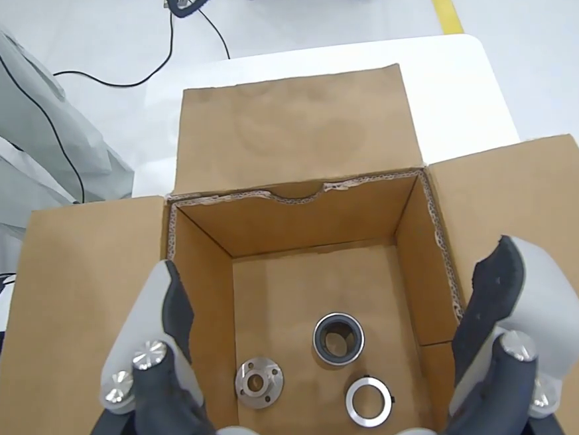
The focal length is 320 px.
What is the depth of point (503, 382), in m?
0.067
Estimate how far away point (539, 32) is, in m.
1.412
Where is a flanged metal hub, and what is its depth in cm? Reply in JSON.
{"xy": [258, 381], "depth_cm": 36.9}
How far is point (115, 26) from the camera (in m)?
1.450
